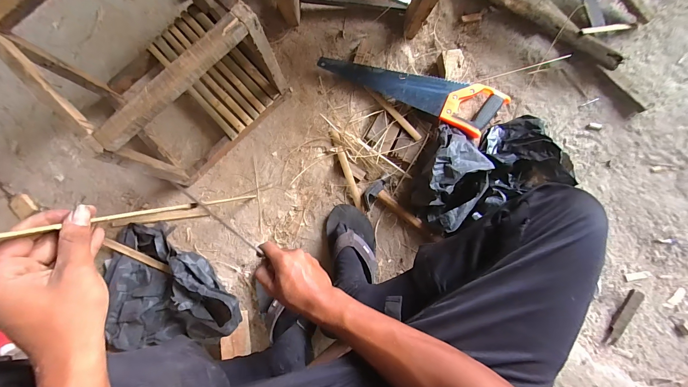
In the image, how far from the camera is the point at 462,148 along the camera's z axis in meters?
0.610

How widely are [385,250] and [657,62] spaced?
0.840 meters

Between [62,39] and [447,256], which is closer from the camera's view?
[447,256]

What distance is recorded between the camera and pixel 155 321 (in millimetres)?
592

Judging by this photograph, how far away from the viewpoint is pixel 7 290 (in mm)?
223

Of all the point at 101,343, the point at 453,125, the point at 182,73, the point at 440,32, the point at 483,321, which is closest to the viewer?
the point at 101,343

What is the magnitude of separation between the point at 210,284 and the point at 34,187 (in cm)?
49.9

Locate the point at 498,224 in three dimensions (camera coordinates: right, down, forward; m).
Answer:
(0.241, 0.048, 0.460)

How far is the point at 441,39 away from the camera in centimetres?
74.1

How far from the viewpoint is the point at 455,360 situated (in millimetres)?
328

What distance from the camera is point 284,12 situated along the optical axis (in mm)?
695

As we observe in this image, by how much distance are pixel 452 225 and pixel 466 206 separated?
0.052m

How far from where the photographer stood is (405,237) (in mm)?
689

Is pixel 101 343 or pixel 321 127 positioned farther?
pixel 321 127

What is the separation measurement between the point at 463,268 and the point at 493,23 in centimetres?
65.5

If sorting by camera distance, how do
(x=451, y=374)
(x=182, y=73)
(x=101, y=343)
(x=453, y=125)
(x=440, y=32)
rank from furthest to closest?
1. (x=440, y=32)
2. (x=453, y=125)
3. (x=182, y=73)
4. (x=451, y=374)
5. (x=101, y=343)

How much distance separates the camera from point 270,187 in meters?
0.682

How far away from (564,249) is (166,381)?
1.769 feet

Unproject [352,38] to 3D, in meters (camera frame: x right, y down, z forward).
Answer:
(0.022, -0.378, 0.718)

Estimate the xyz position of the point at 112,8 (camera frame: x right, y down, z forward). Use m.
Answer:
(-0.590, -0.471, 0.750)

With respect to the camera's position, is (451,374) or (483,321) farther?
(483,321)

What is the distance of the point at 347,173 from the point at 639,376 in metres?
0.788

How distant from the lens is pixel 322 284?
423mm
